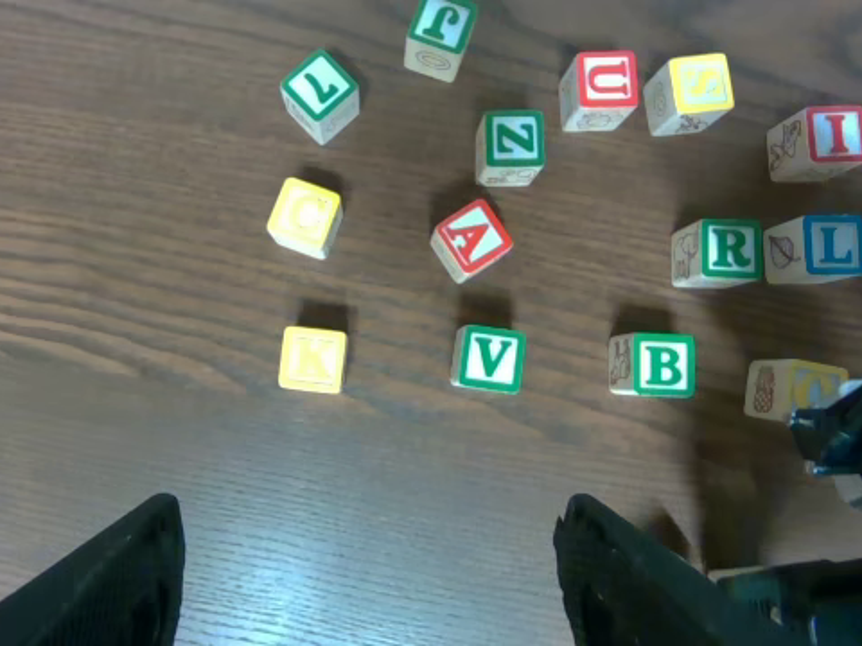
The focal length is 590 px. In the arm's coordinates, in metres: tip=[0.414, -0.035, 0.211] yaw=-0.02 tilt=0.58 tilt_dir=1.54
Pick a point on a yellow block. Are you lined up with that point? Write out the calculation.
Yellow block: at (311, 374)
Going straight down, the gripper lands at: (359, 436)
Gap right in the image ≈ -0.024 m
Gap up in the image ≈ 0.032 m
Image right, in the arm's axes = (cos(yaw), sin(yaw)) = (cos(-0.02), sin(-0.02)) = (1.000, -0.020)
Image up, in the arm's axes = (-sin(yaw), cos(yaw)) = (0.020, 1.000)
Move = gap right * image right + gap up * image up = -0.024 * (1.000, -0.020) + 0.032 * (0.020, 1.000) = (-0.023, 0.032) m
New position = tip + move = (0.414, -0.035) + (-0.023, 0.032) = (0.391, -0.003) m
Length of the move = sqrt((-0.023)^2 + 0.032^2) = 0.039 m
Lined up (within 0.02 m)? 0.039 >= 0.02, so no
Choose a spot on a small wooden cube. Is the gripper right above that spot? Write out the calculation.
Small wooden cube: at (318, 88)
Going straight down, the gripper lands at: (359, 436)
Gap right in the image ≈ -0.023 m
Gap up in the image ≈ 0.177 m
Image right, in the arm's axes = (cos(yaw), sin(yaw)) = (cos(-0.02), sin(-0.02)) = (1.000, -0.020)
Image up, in the arm's axes = (-sin(yaw), cos(yaw)) = (0.020, 1.000)
Move = gap right * image right + gap up * image up = -0.023 * (1.000, -0.020) + 0.177 * (0.020, 1.000) = (-0.019, 0.177) m
New position = tip + move = (0.414, -0.035) + (-0.019, 0.177) = (0.395, 0.142) m
Length of the move = sqrt((-0.019)^2 + 0.177^2) = 0.178 m
Lined up (within 0.02 m)? 0.178 >= 0.02, so no
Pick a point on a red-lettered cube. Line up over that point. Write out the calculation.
Red-lettered cube: at (471, 243)
Going straight down, the gripper lands at: (359, 436)
Gap right in the image ≈ 0.054 m
Gap up in the image ≈ 0.096 m
Image right, in the arm's axes = (cos(yaw), sin(yaw)) = (cos(-0.02), sin(-0.02)) = (1.000, -0.020)
Image up, in the arm's axes = (-sin(yaw), cos(yaw)) = (0.020, 1.000)
Move = gap right * image right + gap up * image up = 0.054 * (1.000, -0.020) + 0.096 * (0.020, 1.000) = (0.056, 0.095) m
New position = tip + move = (0.414, -0.035) + (0.056, 0.095) = (0.470, 0.060) m
Length of the move = sqrt(0.056^2 + 0.095^2) = 0.110 m
Lined up already (within 0.02 m)? 0.110 >= 0.02, so no
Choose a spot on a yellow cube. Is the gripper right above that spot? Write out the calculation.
Yellow cube: at (307, 216)
Going straight down, the gripper lands at: (359, 436)
Gap right in the image ≈ -0.027 m
Gap up in the image ≈ 0.109 m
Image right, in the arm's axes = (cos(yaw), sin(yaw)) = (cos(-0.02), sin(-0.02)) = (1.000, -0.020)
Image up, in the arm's axes = (-sin(yaw), cos(yaw)) = (0.020, 1.000)
Move = gap right * image right + gap up * image up = -0.027 * (1.000, -0.020) + 0.109 * (0.020, 1.000) = (-0.025, 0.110) m
New position = tip + move = (0.414, -0.035) + (-0.025, 0.110) = (0.389, 0.075) m
Length of the move = sqrt((-0.025)^2 + 0.110^2) = 0.113 m
Lined up (within 0.02 m)? 0.113 >= 0.02, so no
